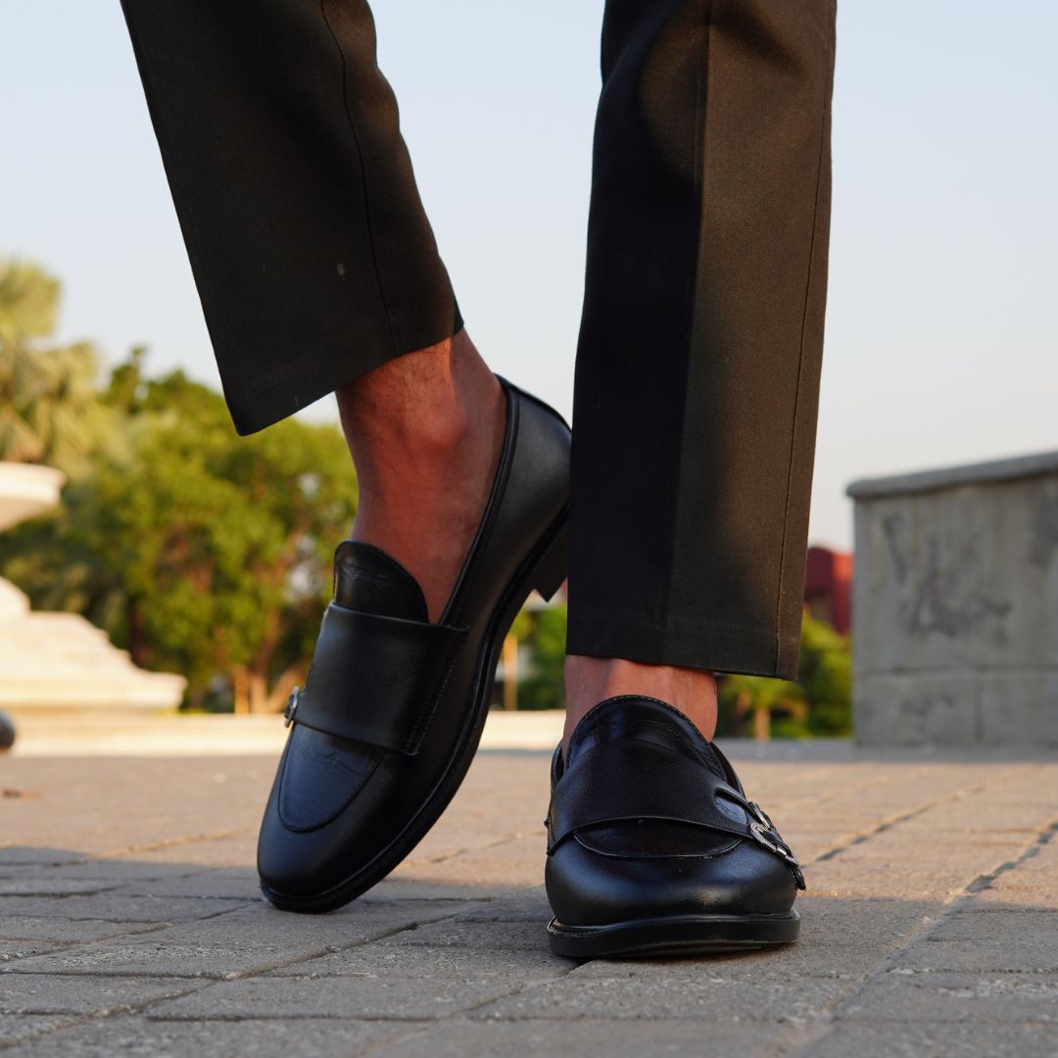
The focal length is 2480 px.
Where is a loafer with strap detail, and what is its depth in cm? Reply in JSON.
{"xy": [409, 680], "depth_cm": 112.0}
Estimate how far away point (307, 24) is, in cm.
105.3
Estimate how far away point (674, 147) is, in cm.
101.3
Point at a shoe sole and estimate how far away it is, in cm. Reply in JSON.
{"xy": [451, 780], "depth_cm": 113.4}
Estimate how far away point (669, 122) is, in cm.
101.3
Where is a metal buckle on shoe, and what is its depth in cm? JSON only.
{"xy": [777, 846], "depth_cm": 97.0}
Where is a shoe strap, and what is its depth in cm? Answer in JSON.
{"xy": [652, 795], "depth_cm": 96.4}
